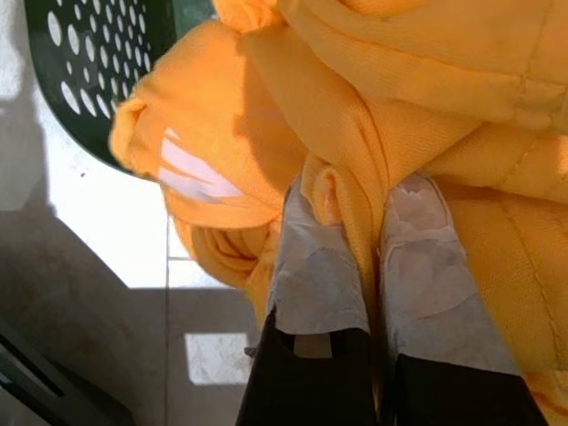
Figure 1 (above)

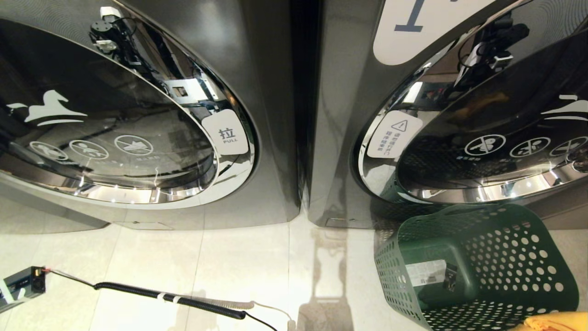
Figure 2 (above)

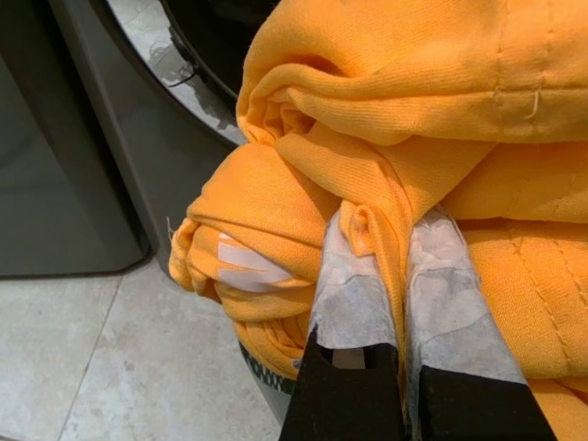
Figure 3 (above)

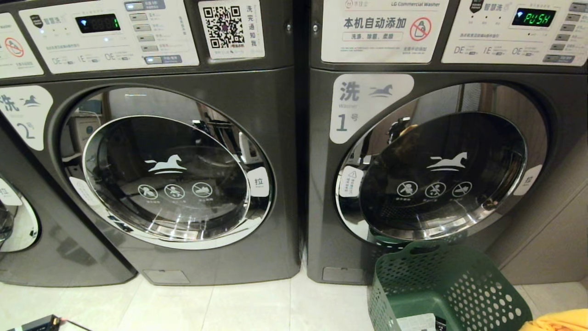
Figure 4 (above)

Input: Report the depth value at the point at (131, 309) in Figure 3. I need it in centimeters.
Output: around 86.3 cm
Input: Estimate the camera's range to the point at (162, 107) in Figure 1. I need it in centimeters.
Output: around 14.7 cm
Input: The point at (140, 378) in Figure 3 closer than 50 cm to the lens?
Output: no
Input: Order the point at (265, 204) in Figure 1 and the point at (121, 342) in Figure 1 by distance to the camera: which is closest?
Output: the point at (265, 204) in Figure 1
